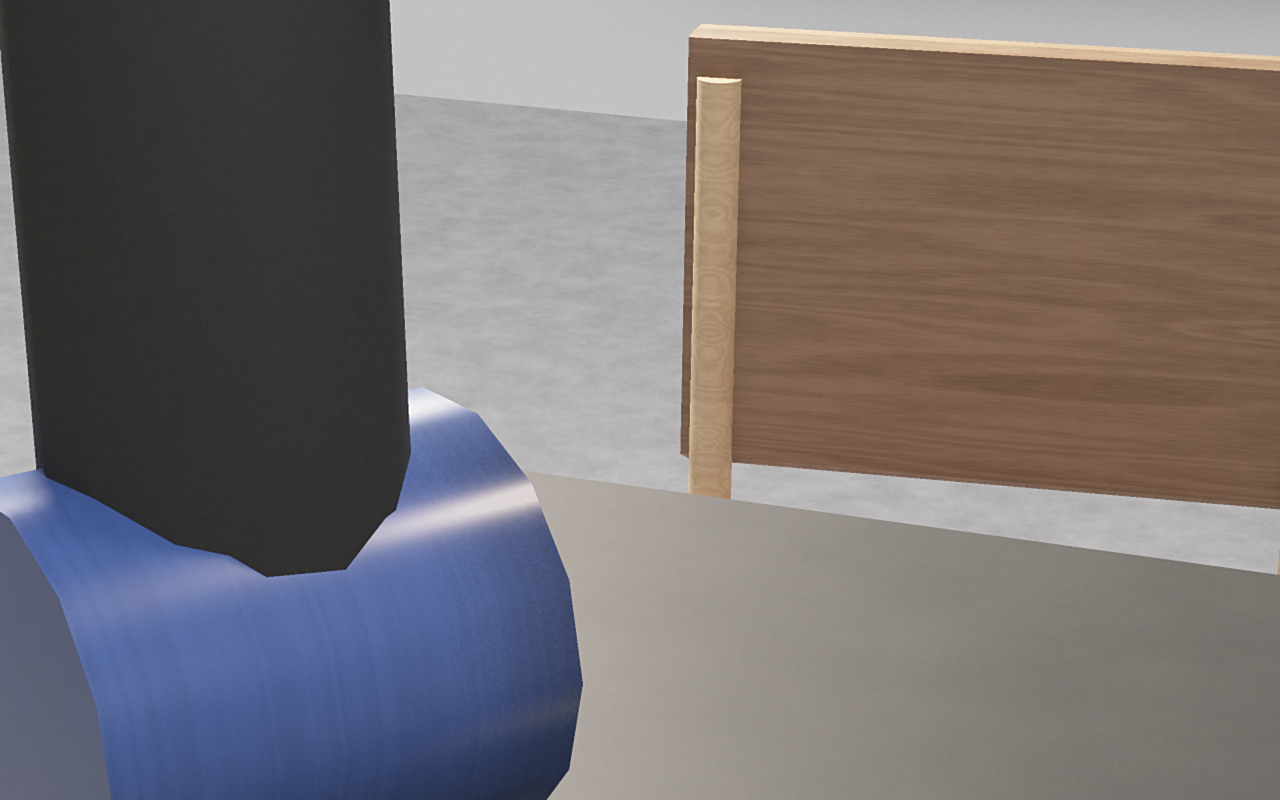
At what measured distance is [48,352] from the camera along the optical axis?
1.955 ft

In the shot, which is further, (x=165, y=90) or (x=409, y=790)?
(x=409, y=790)

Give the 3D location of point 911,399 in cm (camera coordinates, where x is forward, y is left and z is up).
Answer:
(180.9, -17.3, 0.0)

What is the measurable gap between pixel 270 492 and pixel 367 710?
52 mm

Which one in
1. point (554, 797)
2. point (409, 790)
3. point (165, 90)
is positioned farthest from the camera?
point (554, 797)

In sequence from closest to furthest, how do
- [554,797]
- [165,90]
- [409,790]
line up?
1. [165,90]
2. [409,790]
3. [554,797]

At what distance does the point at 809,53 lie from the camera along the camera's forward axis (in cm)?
175.1

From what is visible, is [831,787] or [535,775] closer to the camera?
[535,775]

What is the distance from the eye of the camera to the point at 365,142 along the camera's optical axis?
591mm

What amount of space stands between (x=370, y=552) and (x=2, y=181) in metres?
4.226

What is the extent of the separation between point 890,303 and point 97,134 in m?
1.250

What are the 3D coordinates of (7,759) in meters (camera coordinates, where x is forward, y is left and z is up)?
(0.610, 0.136, -0.077)

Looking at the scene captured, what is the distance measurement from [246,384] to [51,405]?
0.153ft

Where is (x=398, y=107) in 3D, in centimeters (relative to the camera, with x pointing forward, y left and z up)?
(524.1, 44.6, 54.0)

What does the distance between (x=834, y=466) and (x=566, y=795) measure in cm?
90.7

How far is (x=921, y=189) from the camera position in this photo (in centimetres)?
176.4

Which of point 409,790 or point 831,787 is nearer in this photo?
point 409,790

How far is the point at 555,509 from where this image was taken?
46.90 inches

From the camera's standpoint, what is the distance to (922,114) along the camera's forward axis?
5.738ft

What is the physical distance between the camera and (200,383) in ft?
1.911

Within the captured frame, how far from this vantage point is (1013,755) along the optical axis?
38.47 inches

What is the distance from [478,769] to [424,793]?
1.4 cm

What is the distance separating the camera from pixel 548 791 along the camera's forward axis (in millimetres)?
652
